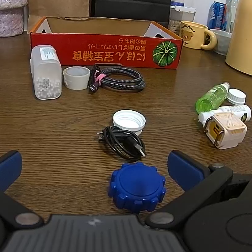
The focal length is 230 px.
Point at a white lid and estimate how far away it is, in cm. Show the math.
Position in the image: (129, 121)
Endpoints: (113, 114), (144, 126)
Apparent size = sqrt((144 - 113)^2 + (126 - 114)^2) = 33 px
Real size: about 4.3 cm
Depth = focal length * real size / apparent size = 230 * 4.3 / 33 = 30.0 cm
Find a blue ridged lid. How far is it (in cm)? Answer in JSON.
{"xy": [137, 186], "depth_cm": 19.0}
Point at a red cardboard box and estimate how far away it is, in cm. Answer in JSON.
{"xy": [105, 54], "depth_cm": 46.8}
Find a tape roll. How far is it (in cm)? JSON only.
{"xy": [77, 77], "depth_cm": 37.3}
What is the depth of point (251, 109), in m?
0.358
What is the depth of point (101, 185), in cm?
21.1
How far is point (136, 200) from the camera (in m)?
0.177
